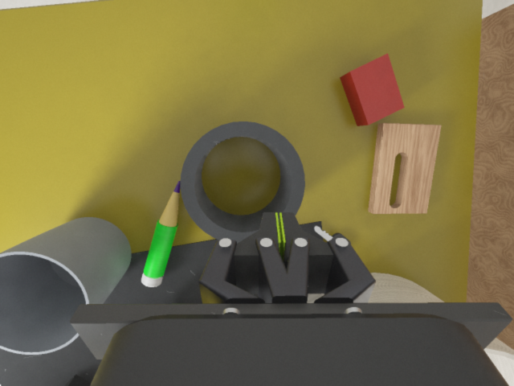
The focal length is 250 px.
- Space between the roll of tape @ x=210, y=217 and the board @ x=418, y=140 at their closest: 8.4 cm
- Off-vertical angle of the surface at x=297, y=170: 90 degrees
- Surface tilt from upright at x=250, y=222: 0 degrees
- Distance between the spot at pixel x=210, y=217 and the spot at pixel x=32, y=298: 15.9 cm
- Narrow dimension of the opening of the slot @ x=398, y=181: 1.3 cm
